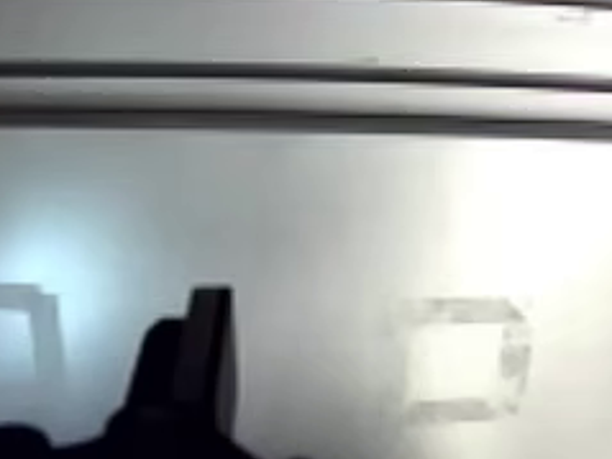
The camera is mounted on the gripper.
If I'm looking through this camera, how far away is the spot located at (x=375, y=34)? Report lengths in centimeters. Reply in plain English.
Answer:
About 52.9 centimetres.
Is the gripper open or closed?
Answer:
It cannot be determined from this view.
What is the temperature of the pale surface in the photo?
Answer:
The photo cannot show its temperature.
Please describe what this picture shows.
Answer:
The picture shows a blurry, pale, shiny surface with square outlines marked on it, two dark parallel lines running across the upper part, and a dark gripper-like silhouette at the lower left.
